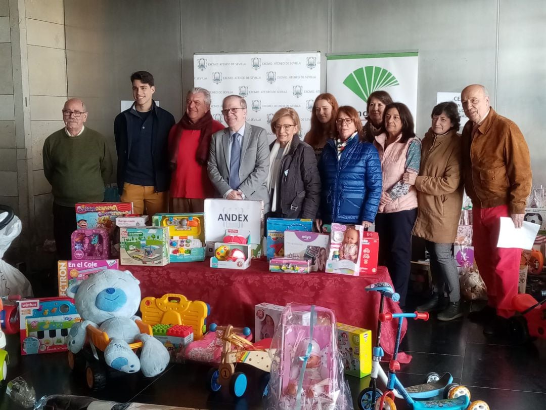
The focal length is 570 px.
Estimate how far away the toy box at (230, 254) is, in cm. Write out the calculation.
Opposite edges: (210, 258), (250, 261)
Physical size ≈ 23.3 cm
Apparent size = sqrt((250 - 210)^2 + (261 - 258)^2) = 40 px
Depth = focal length * physical size / apparent size = 570 * 23.3 / 40 = 332.0 cm
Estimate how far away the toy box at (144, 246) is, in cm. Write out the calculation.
Opposite edges: (119, 246), (169, 246)
Physical size ≈ 29.0 cm
Apparent size = 169 - 119 = 50 px
Depth = focal length * physical size / apparent size = 570 * 29.0 / 50 = 330.6 cm
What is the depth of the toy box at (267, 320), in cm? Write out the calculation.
Opposite edges: (269, 303), (269, 338)
Physical size ≈ 19.3 cm
Apparent size = 338 - 303 = 35 px
Depth = focal length * physical size / apparent size = 570 * 19.3 / 35 = 314.3 cm
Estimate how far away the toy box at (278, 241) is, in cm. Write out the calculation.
Opposite edges: (266, 229), (312, 229)
Physical size ≈ 26.8 cm
Apparent size = 312 - 266 = 46 px
Depth = focal length * physical size / apparent size = 570 * 26.8 / 46 = 332.1 cm
